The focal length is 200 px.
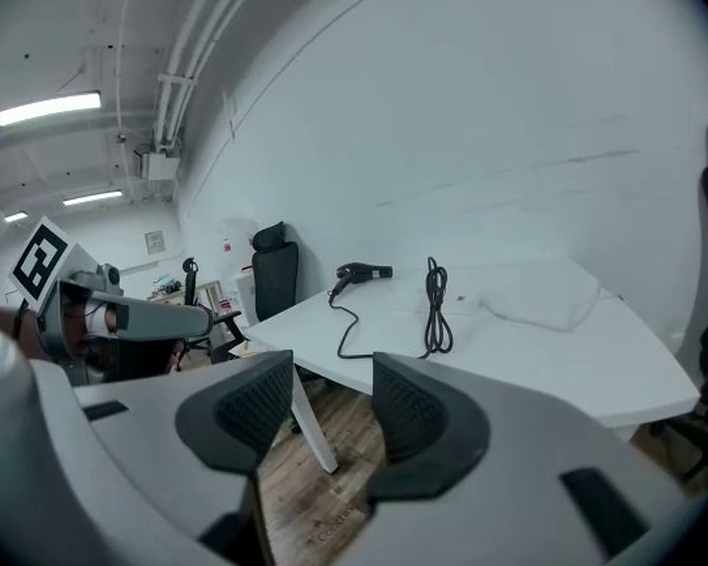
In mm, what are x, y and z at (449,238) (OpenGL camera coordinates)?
(361, 162, -697)

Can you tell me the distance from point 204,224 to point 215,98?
1778 mm

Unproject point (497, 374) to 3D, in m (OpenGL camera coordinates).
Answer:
(0.193, -0.127, -0.230)

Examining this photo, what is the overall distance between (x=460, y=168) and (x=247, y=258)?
5.057 feet

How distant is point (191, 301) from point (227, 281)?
86.9 centimetres

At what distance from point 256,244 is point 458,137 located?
1.331 meters

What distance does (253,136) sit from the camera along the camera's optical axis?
3.815 ft

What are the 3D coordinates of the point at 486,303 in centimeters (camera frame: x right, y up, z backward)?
(30.1, -5.1, -41.0)

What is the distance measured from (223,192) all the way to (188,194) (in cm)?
202.7

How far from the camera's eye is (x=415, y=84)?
1.756 ft

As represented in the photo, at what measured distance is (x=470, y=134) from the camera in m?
0.524

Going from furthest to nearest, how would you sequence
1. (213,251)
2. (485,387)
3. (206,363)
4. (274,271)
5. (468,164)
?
(213,251) → (206,363) → (274,271) → (468,164) → (485,387)

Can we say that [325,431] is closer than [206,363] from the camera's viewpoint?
Yes

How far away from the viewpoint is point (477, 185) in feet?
1.893

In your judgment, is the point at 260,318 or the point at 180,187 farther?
the point at 180,187

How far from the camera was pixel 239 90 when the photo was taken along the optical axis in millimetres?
1098

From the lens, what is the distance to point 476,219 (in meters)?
0.619

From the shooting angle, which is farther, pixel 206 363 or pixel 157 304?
pixel 206 363

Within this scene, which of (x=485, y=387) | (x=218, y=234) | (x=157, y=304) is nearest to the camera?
(x=485, y=387)

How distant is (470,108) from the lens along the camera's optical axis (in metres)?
0.484

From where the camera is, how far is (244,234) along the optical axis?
4.698 feet

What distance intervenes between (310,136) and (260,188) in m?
0.642

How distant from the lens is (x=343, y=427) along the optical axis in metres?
0.984
